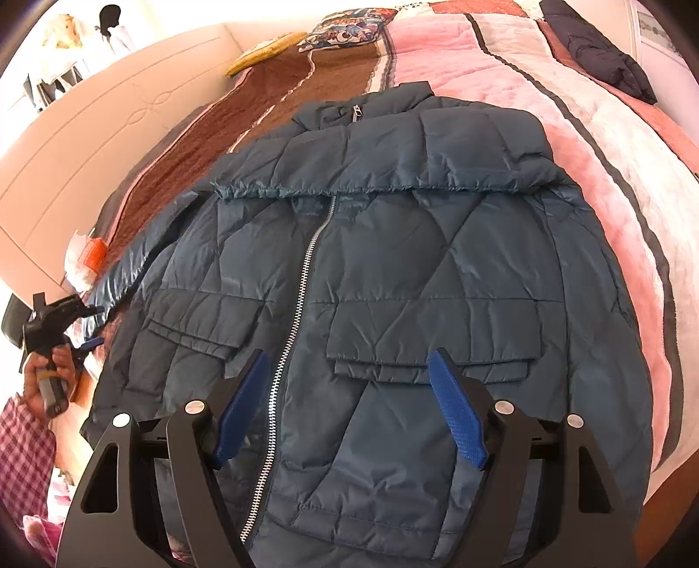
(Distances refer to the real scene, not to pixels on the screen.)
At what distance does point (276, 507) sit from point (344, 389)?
3.75 inches

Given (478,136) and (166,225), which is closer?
(478,136)

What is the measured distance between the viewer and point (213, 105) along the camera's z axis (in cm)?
73.3

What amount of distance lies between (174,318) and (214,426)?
0.205 meters

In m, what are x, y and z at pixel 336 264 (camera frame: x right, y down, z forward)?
(-0.007, -0.019, 0.210)

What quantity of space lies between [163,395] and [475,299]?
0.843 feet

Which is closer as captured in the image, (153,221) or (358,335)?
(358,335)

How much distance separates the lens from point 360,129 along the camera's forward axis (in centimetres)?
30.1

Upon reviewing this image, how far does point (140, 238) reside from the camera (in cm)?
35.8

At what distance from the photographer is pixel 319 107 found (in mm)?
378

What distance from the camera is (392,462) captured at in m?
0.129

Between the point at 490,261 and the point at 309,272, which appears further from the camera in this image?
the point at 309,272

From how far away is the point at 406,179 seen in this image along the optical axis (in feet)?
0.773

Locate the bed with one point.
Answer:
(612,184)

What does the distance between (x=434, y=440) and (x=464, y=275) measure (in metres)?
0.109

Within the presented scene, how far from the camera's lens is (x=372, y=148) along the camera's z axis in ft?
0.874

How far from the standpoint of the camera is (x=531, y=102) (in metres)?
0.315

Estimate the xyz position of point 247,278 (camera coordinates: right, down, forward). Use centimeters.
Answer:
(-8.6, -0.9, 22.7)
